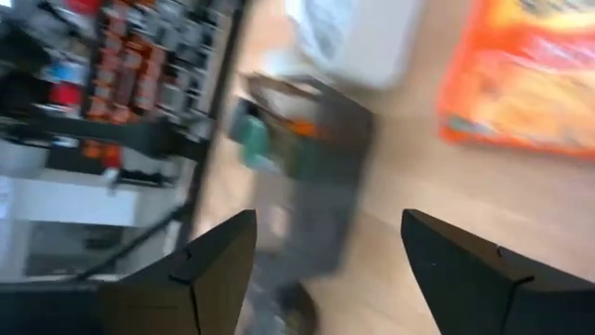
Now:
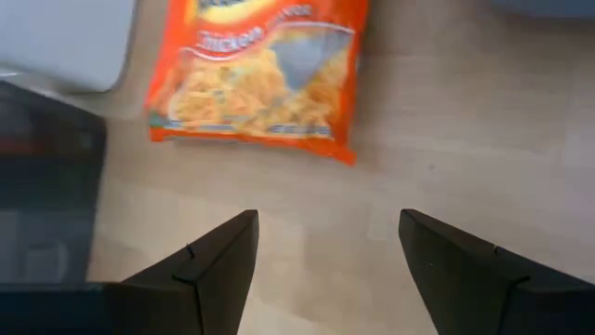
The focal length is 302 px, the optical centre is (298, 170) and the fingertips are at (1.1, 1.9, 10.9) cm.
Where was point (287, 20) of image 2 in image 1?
out of view
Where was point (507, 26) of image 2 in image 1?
out of view
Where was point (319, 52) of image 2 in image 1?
out of view
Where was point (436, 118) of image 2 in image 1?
out of view
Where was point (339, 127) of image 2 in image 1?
out of view
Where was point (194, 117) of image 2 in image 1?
[520, 127]
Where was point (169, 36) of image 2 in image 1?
[471, 40]
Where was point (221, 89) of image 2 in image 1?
[565, 102]
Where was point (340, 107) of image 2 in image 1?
out of view
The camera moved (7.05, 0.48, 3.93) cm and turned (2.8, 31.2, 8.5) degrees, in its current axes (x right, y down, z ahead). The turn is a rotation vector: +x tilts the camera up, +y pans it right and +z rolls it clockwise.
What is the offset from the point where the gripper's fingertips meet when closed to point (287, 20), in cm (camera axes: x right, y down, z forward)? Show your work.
Match in image 1: out of view, so can't triangulate
Depth ≈ 14.2 cm
Right of the camera = (x − centre x) × depth / focal length = (287 − 298) × 14.2 / 302 = -0.5 cm
Down from the camera = (y − centre y) × depth / focal length = (20 − 170) × 14.2 / 302 = -7.1 cm
Offset = (right, down, depth) − fingertips = (-0.5, -7.1, 14.2) − (1.1, 1.9, 10.9) = (-1.6, -9.0, 3.3) cm
Between the fingers? no
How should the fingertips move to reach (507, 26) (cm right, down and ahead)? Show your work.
Match in image 1: out of view, so can't triangulate
Depth ≈ 13.5 cm
Right of the camera ≈ 9.5 cm
Down from the camera ≈ -6.5 cm
Offset = (right, down, depth) − fingertips = (9.5, -6.5, 13.5) − (1.1, 1.9, 10.9) = (8.4, -8.4, 2.6) cm
Between the fingers? no
